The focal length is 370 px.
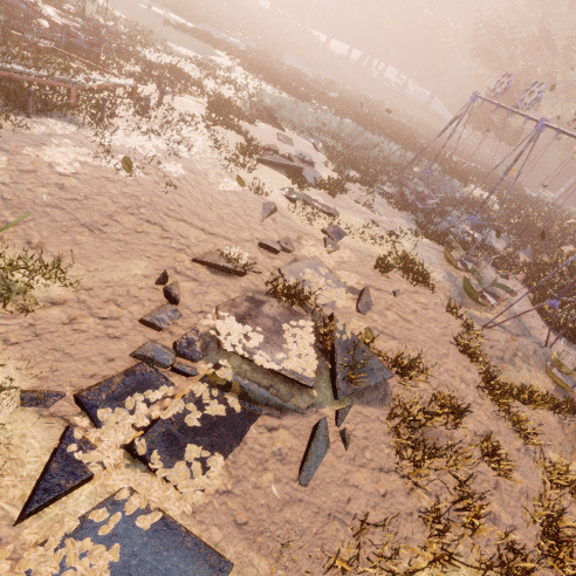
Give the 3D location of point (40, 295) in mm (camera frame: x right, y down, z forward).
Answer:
(-3918, 112, 6295)

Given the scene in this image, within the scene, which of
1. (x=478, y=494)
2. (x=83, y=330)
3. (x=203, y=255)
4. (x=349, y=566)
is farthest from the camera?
(x=203, y=255)

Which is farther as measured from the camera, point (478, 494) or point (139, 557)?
point (478, 494)

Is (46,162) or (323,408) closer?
(323,408)

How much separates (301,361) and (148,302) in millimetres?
2999

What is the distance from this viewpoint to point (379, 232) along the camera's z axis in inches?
583

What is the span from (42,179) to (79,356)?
453 cm

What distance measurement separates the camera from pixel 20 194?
7621 mm

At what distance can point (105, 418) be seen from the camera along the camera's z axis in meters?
5.11

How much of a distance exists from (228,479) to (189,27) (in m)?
34.0

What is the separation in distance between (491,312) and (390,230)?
16.9 ft

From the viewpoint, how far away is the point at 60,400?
513cm

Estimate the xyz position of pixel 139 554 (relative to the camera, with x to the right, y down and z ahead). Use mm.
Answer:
(-1553, 2825, 4194)

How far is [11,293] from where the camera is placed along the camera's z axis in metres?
6.13

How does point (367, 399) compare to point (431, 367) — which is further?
point (431, 367)

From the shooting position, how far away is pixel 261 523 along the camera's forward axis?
192 inches

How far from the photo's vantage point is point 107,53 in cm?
1722

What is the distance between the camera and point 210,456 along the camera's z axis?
5.25 meters

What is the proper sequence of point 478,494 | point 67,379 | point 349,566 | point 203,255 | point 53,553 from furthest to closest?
point 203,255 > point 478,494 > point 67,379 > point 349,566 > point 53,553

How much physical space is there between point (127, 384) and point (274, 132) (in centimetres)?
1760

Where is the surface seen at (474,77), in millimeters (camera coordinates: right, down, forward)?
(35808, -40180, 67995)

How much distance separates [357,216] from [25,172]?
11.0 m

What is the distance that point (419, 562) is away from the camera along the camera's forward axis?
5.15 metres
